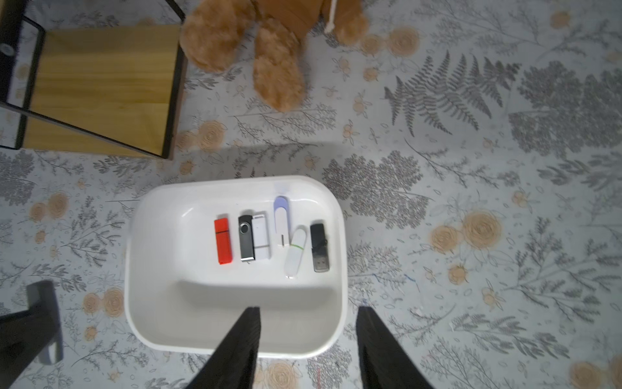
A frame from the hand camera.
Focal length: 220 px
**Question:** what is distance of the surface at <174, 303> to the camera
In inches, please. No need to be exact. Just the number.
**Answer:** 11

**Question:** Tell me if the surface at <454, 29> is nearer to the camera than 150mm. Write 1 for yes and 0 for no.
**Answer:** 0

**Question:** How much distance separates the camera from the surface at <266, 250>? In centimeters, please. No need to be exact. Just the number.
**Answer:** 28

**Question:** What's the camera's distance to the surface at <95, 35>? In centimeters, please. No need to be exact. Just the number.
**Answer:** 37

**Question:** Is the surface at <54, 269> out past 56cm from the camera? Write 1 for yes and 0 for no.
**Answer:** 0

